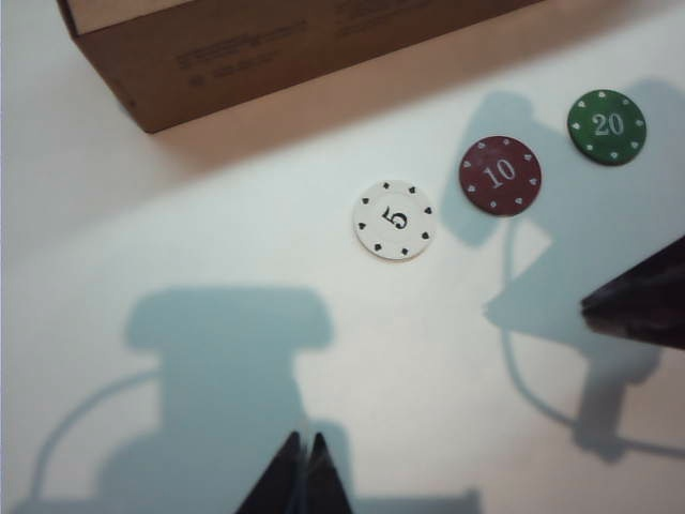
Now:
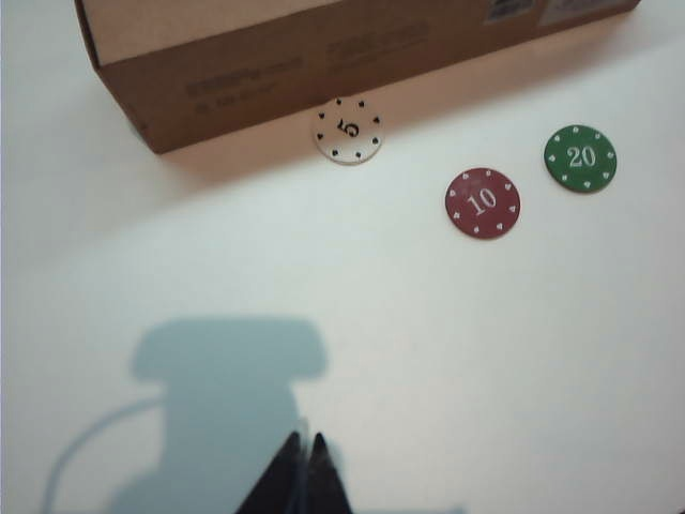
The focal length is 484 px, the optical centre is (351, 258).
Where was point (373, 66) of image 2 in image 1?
[380, 29]
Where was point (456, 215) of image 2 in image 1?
[471, 189]
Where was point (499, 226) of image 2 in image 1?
[518, 201]
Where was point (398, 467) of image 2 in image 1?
[411, 456]
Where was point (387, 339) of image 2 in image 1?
[399, 324]
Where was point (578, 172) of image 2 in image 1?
[604, 142]
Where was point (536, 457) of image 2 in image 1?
[557, 446]
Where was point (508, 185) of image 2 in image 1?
[529, 156]
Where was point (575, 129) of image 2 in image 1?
[601, 94]
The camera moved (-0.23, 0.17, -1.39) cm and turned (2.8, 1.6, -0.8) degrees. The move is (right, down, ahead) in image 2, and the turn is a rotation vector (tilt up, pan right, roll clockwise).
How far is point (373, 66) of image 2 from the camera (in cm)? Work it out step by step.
Same point in image 1: (380, 29)
Lens distortion: small
With the camera's turn undone = (380, 29) rotated by (-2.8, -1.6, 0.8) degrees = (369, 58)
Parallax in y = 58 - 66 = -8 px, too small to triangulate
Depth ≈ 24.9 cm
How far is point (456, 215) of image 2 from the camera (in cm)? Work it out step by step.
Same point in image 1: (471, 189)
Lens distortion: small
With the camera's turn undone = (471, 189) rotated by (-2.8, -1.6, 0.8) degrees = (457, 215)
Parallax in x = 457 - 456 = 1 px, too small to triangulate
Depth ≈ 25.3 cm
